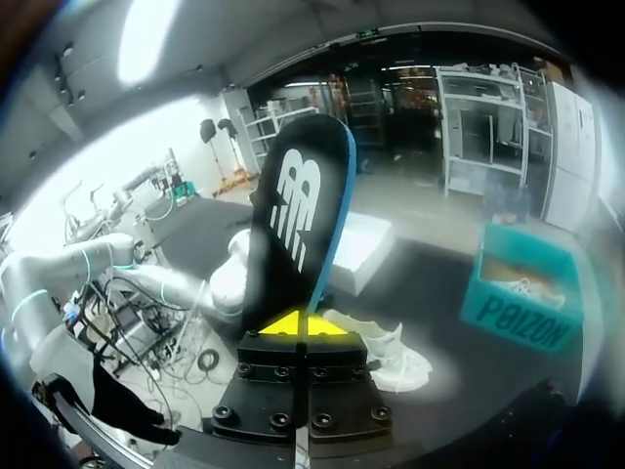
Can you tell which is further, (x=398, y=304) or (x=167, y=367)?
(x=167, y=367)

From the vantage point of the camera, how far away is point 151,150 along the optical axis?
10.027 feet

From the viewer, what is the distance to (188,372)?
114.0 cm

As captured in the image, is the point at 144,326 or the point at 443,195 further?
the point at 443,195

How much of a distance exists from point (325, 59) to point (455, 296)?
483.9cm

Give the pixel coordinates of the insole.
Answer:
[293, 210]

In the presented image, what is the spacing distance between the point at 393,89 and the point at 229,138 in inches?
154.75

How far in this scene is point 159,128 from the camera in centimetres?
304.2

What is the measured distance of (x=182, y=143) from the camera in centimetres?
351.3

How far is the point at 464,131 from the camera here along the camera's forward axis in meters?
1.741

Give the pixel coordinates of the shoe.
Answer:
(386,353)

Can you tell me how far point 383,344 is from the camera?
0.345 m

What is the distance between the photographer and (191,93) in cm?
327.7

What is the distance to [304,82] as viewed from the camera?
405.5 centimetres

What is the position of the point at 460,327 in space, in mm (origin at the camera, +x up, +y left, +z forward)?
(-242, -405, 389)

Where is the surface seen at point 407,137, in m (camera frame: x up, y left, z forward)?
(2.195, -2.267, 3.826)

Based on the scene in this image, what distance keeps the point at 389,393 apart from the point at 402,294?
0.975 ft

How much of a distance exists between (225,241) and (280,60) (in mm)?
4114
